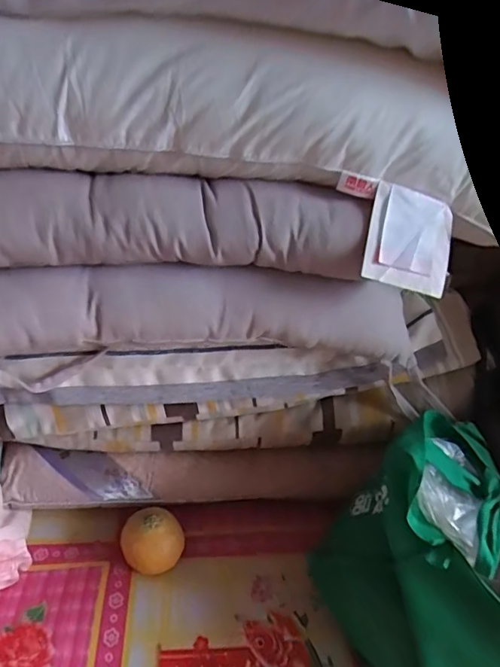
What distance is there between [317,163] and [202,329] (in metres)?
0.170

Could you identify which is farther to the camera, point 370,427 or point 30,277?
point 370,427

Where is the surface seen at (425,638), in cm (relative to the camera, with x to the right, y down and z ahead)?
(14.2, 24.7, 40.3)

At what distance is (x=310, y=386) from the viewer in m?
0.523

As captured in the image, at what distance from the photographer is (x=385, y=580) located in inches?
17.80

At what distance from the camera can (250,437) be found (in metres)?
0.559

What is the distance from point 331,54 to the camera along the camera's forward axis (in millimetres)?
394

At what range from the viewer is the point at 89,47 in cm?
36.4

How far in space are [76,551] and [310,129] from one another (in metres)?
0.497

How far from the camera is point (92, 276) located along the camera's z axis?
428 millimetres

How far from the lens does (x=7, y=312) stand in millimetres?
413

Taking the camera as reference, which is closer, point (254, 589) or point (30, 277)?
point (30, 277)

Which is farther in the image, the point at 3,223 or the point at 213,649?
the point at 213,649

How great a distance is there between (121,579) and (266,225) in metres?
0.396

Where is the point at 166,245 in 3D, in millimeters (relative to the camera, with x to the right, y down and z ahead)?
(-68, -72, 406)

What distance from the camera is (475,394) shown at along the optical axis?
0.566m

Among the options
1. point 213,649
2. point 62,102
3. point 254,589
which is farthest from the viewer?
point 254,589

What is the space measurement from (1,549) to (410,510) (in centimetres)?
39.8

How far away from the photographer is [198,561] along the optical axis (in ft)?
1.826

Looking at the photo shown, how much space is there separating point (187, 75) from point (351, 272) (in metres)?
0.203

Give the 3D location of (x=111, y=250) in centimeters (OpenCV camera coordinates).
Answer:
(-11.3, -6.8, 40.7)

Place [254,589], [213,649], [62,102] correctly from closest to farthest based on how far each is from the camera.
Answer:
[62,102]
[213,649]
[254,589]

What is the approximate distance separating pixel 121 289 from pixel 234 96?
0.182 meters
